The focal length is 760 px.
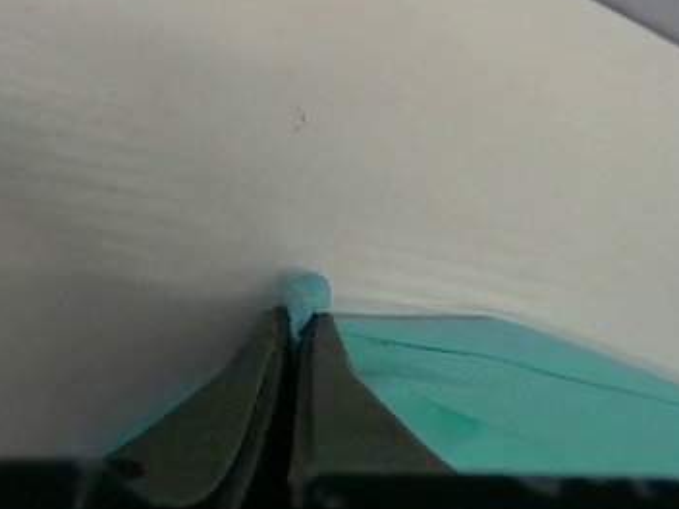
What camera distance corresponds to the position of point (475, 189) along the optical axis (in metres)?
0.178

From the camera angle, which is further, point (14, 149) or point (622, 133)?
point (622, 133)

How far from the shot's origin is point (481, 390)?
7.09 inches

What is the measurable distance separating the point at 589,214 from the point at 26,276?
0.135 meters

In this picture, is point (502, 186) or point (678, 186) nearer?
point (502, 186)

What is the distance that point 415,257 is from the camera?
0.171 meters

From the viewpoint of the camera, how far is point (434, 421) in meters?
0.175

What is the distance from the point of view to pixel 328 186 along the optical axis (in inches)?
6.29

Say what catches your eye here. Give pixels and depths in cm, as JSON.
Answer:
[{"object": "green cloth", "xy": [305, 290], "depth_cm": 15.8}]

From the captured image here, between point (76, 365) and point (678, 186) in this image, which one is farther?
point (678, 186)

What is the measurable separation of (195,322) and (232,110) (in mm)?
42

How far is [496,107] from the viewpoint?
180mm

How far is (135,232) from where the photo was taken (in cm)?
14.2

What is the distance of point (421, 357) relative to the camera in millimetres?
172

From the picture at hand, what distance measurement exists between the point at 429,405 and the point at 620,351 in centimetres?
6.2

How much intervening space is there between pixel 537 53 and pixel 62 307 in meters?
0.124

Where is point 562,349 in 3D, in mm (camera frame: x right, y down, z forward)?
(56, 24, 193)

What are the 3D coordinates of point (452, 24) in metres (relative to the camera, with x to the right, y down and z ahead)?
(0.026, -0.053, 0.172)
